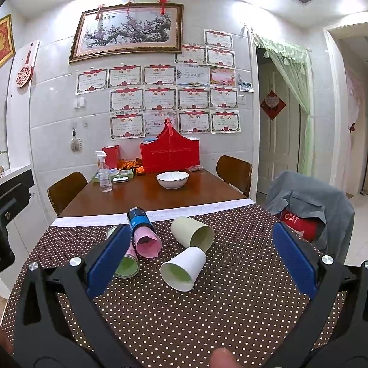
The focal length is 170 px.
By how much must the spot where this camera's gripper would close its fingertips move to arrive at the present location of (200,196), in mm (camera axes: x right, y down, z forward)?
(62, 23, 644)

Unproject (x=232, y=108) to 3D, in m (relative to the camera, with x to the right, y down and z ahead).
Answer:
(0.412, -0.658, 1.385)

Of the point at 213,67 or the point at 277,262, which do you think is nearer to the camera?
the point at 277,262

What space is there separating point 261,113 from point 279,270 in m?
2.405

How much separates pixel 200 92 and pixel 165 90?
0.288 m

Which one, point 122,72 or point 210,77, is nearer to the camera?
point 122,72

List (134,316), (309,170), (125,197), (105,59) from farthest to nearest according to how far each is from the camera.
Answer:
(309,170) → (105,59) → (125,197) → (134,316)

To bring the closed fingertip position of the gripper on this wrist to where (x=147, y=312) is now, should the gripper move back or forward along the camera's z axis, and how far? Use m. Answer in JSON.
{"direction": "forward", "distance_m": 0.127}

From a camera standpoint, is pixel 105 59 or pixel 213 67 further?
pixel 213 67

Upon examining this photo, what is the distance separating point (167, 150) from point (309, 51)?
217.7 centimetres

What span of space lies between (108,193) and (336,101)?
2.269 meters

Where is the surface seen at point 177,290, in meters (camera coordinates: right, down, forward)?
(-0.019, 0.217, 0.311)

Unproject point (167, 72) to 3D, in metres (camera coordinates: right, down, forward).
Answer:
(-0.153, -0.883, 1.187)

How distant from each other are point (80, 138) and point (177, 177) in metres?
0.897

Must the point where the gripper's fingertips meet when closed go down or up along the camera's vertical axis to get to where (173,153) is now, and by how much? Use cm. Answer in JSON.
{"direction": "up", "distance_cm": 23.9}

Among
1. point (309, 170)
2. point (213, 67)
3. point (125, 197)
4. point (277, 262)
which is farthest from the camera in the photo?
point (309, 170)

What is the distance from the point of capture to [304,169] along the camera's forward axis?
5.996 ft

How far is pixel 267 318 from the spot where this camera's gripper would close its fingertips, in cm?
26.0

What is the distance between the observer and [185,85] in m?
1.249

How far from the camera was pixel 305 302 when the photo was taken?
21.7cm

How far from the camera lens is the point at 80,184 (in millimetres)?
1025

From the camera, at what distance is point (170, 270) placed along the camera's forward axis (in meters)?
0.328

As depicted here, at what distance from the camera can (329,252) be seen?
459 mm

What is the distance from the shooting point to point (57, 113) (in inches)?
42.71

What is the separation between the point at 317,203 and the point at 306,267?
2.342ft

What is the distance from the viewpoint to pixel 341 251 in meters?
0.428

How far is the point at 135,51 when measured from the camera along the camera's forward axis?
41.65 inches
